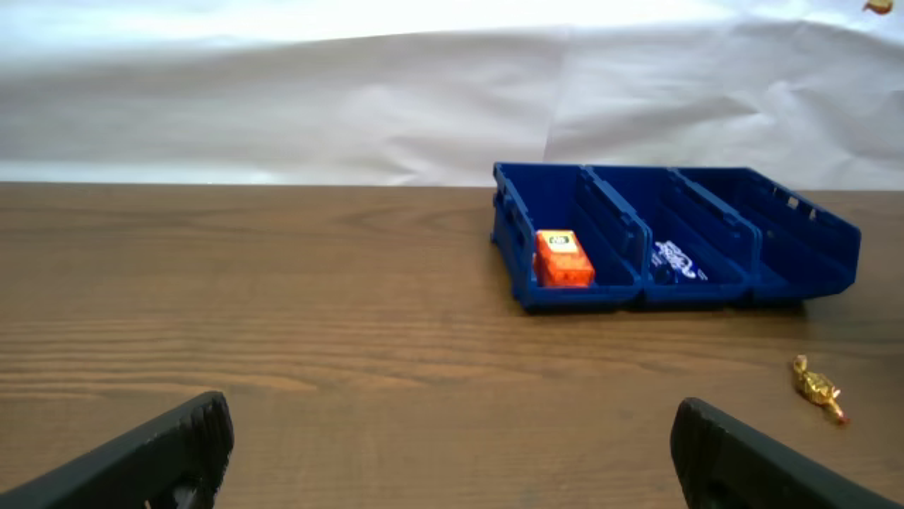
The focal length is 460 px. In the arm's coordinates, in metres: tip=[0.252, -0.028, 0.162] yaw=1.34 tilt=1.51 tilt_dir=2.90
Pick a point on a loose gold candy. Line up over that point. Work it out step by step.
Loose gold candy: at (818, 388)
Going straight down, the gripper lands: below the picture
Offset right in the picture ≈ 0.272 m
Offset up in the picture ≈ 0.187 m
Picture right, in the arm's axes = (cos(yaw), sin(yaw)) = (cos(1.34), sin(1.34)) = (0.229, 0.973)
Picture up, in the arm's axes = (-sin(yaw), cos(yaw)) = (-0.973, 0.229)
Move = offset right × picture right + offset up × picture up = 0.272 × (0.229, 0.973) + 0.187 × (-0.973, 0.229) = (-0.120, 0.307) m
Goal = tip + move = (0.252, -0.028) + (-0.120, 0.307) = (0.132, 0.279) m
Length of the move = √((-0.120)² + 0.307²) = 0.330 m
Lined up to begin with (within 0.02 m)? 0.330 ≥ 0.02, so no
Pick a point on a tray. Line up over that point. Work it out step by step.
Tray: at (706, 294)
Going straight down, the gripper lands: below the picture
Offset right in the picture ≈ 0.225 m
Offset up in the picture ≈ 0.276 m
Picture right, in the arm's axes = (cos(yaw), sin(yaw)) = (cos(1.34), sin(1.34)) = (0.229, 0.973)
Picture up, in the arm's axes = (-sin(yaw), cos(yaw)) = (-0.973, 0.229)
Move = offset right × picture right + offset up × picture up = 0.225 × (0.229, 0.973) + 0.276 × (-0.973, 0.229) = (-0.217, 0.282) m
Goal = tip + move = (0.252, -0.028) + (-0.217, 0.282) = (0.035, 0.254) m
Length of the move = √((-0.217)² + 0.282²) = 0.356 m
Lined up to begin with (within 0.02 m)? 0.356 ≥ 0.02, so no
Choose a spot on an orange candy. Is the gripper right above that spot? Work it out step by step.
Orange candy: at (564, 258)
Going straight down, the gripper lands: below the picture
Offset right in the picture ≈ 0.097 m
Offset up in the picture ≈ 0.284 m
Picture right, in the arm's axes = (cos(yaw), sin(yaw)) = (cos(1.34), sin(1.34)) = (0.229, 0.973)
Picture up, in the arm's axes = (-sin(yaw), cos(yaw)) = (-0.973, 0.229)
Move = offset right × picture right + offset up × picture up = 0.097 × (0.229, 0.973) + 0.284 × (-0.973, 0.229) = (-0.254, 0.159) m
Goal = tip + move = (0.252, -0.028) + (-0.254, 0.159) = (-0.002, 0.131) m
Length of the move = √((-0.254)² + 0.159²) = 0.300 m
Lined up (within 0.02 m)? 0.300 ≥ 0.02, so no
